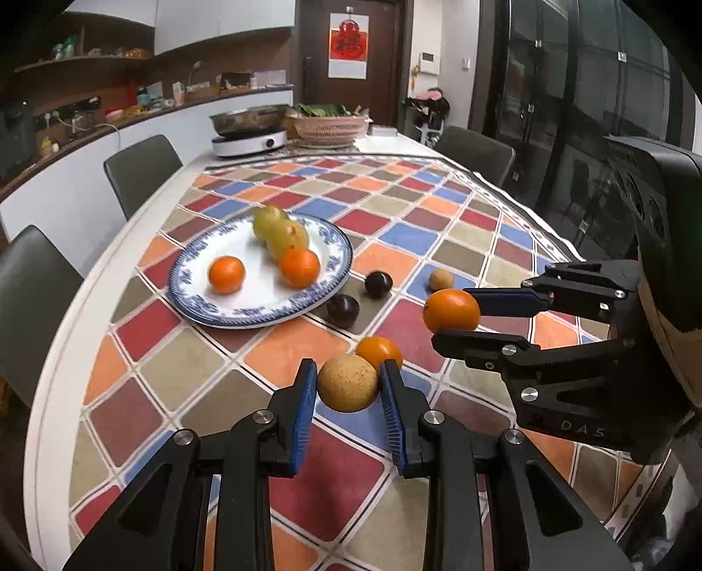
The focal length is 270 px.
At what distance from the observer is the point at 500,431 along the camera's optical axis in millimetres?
167

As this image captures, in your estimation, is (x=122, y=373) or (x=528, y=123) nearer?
(x=122, y=373)

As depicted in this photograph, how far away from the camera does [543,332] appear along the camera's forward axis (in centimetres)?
24.1

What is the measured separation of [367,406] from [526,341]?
3.26 inches

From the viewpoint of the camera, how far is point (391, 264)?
1.025 feet

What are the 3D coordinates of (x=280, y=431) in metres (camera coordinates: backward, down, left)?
(-0.075, 0.041, 0.021)

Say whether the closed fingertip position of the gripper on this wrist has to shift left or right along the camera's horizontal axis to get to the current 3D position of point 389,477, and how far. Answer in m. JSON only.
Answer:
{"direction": "right", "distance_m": 0.028}

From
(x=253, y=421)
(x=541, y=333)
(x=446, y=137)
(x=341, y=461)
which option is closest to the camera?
(x=253, y=421)

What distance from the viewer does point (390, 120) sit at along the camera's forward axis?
6.781 feet

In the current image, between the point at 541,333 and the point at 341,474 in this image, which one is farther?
the point at 541,333

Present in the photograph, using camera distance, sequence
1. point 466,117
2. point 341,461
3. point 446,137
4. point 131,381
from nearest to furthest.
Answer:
point 341,461 < point 131,381 < point 446,137 < point 466,117

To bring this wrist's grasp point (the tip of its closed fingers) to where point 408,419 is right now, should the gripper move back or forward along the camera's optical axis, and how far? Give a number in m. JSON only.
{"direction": "back", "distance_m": 0.052}

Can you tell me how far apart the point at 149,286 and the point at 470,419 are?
1.218 ft

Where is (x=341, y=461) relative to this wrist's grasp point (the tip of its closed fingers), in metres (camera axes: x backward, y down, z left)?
(-0.026, 0.073, 0.004)

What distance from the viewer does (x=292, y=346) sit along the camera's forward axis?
0.735 ft

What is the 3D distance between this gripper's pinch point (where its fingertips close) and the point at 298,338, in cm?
10.8

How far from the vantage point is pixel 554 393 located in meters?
0.078

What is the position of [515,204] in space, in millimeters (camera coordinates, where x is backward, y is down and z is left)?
(-519, -223, -395)

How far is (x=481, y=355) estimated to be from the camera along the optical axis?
0.398 feet

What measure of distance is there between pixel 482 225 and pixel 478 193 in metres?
0.188

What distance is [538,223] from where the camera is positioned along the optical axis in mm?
456

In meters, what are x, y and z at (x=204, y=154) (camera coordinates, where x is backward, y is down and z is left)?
(-0.793, -0.534, 0.530)

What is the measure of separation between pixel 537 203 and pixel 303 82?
200.2 centimetres

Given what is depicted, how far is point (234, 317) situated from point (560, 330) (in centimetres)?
35.3

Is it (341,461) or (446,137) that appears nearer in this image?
(341,461)

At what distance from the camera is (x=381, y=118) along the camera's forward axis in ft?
6.812

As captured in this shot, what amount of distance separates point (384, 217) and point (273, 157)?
0.474 m
